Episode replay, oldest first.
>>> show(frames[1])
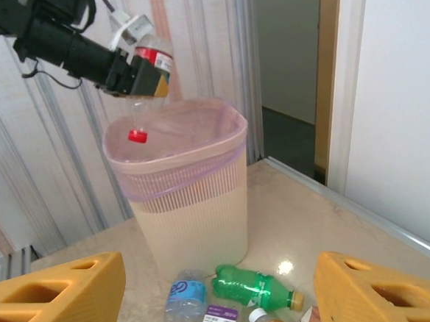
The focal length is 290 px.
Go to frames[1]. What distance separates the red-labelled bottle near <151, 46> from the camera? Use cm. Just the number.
44.4
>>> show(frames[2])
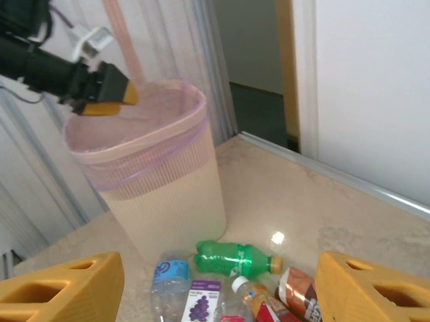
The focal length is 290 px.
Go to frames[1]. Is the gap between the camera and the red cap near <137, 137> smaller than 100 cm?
Yep.
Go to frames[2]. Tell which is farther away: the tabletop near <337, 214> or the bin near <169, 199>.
tabletop
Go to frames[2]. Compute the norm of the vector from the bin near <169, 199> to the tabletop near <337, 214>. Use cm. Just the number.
35.9
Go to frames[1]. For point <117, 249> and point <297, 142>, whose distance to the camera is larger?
point <297, 142>
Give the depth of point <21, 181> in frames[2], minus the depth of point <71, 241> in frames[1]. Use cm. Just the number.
-10.8
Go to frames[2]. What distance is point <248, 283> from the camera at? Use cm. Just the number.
48.0
